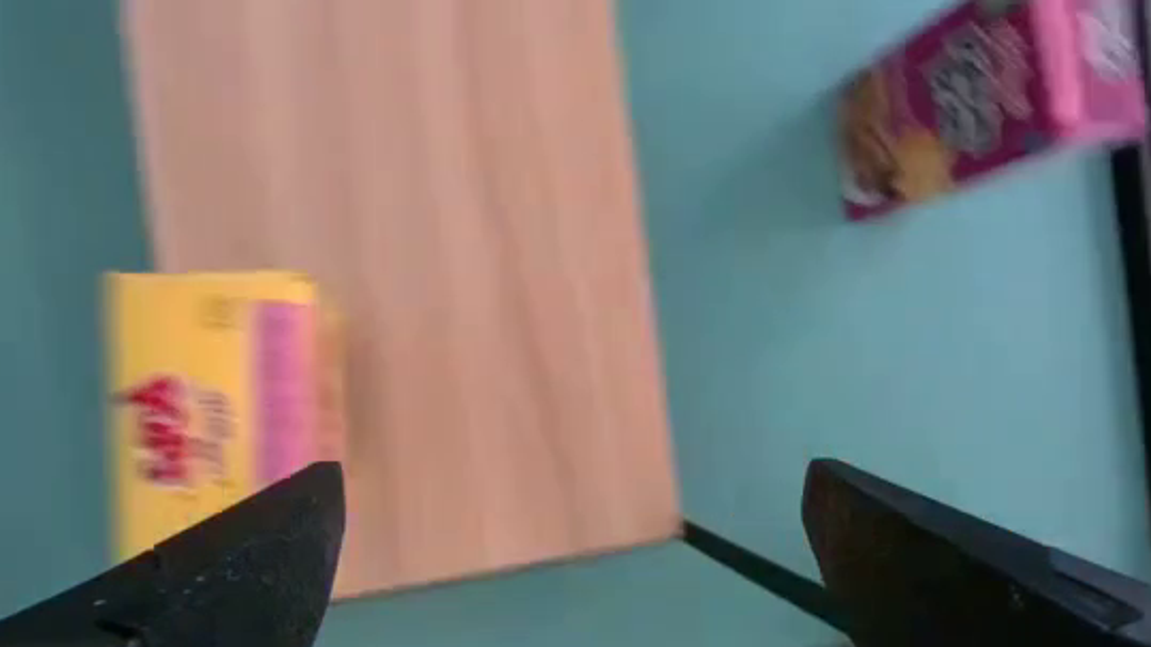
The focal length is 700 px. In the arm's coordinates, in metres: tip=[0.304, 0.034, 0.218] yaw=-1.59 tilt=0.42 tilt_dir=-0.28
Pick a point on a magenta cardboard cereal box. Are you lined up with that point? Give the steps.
Magenta cardboard cereal box: at (1011, 84)
Where the gripper would land: (500, 449)
Error right in the image ≈ 0.186 m
Error up in the image ≈ 0.138 m
Image right, in the arm's axes = (cos(yaw), sin(yaw)) = (cos(-1.59), sin(-1.59)) = (-0.019, -1.000)
Image up, in the arm's axes = (-sin(yaw), cos(yaw)) = (1.000, -0.019)
Move = error right × image right + error up × image up = 0.186 × (-0.019, -1.000) + 0.138 × (1.000, -0.019) = (0.134, -0.189) m
Goal = tip + move = (0.304, 0.034) + (0.134, -0.189) = (0.438, -0.155) m
Length of the move = √(0.134² + (-0.189)²) = 0.232 m
Lined up (within 0.02 m)? 0.232 ≥ 0.02, so no
